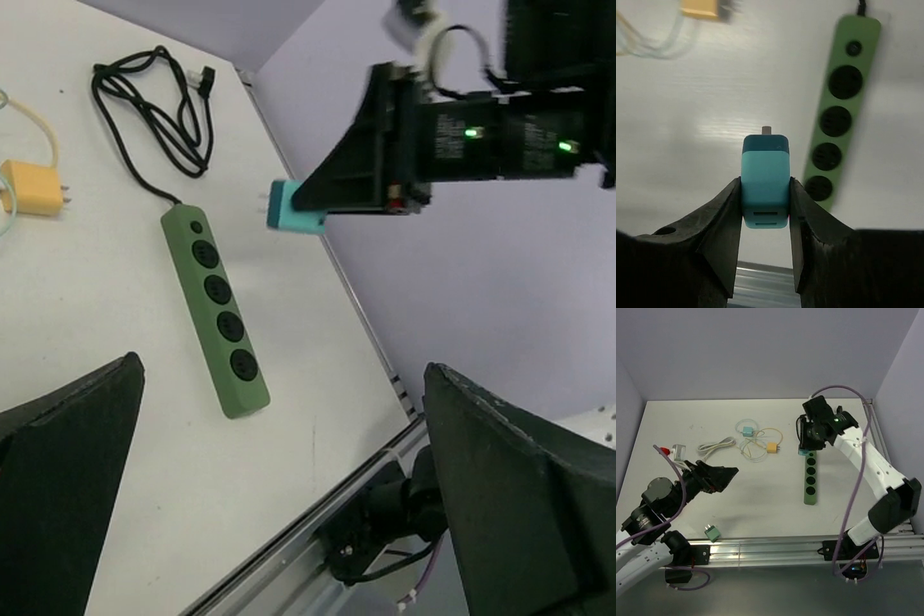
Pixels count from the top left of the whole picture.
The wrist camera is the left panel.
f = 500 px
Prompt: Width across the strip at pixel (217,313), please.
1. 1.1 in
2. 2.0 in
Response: 2

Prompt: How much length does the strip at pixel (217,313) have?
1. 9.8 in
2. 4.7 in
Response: 1

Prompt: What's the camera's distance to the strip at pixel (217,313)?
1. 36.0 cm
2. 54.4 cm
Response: 2

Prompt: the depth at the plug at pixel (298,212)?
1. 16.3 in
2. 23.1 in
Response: 1

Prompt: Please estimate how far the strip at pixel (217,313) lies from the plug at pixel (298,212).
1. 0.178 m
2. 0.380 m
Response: 1

